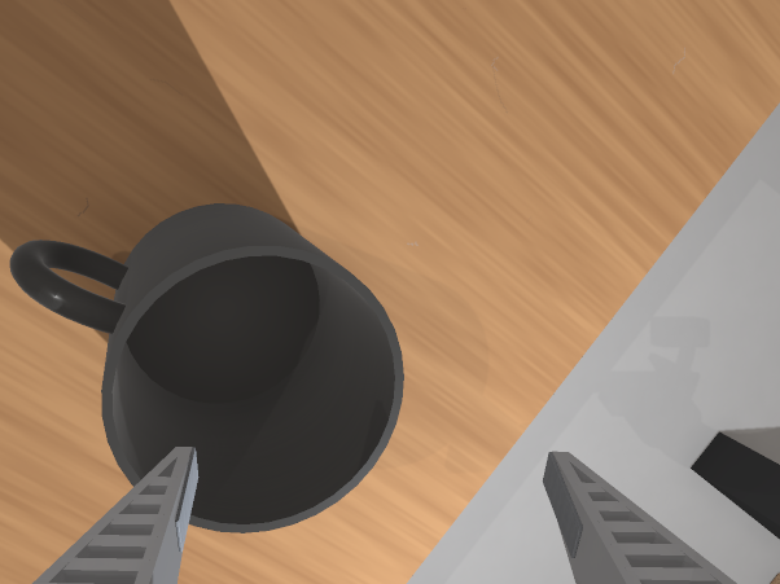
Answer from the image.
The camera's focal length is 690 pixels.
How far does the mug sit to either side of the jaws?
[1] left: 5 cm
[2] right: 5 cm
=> 1
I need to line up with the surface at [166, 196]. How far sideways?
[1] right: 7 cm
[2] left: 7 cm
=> 2
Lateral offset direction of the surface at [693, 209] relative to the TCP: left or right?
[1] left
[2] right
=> 2
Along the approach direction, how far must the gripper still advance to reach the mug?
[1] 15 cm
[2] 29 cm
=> 1
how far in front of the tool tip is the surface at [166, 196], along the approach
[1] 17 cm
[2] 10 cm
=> 1
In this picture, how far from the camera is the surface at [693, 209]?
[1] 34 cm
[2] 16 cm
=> 1
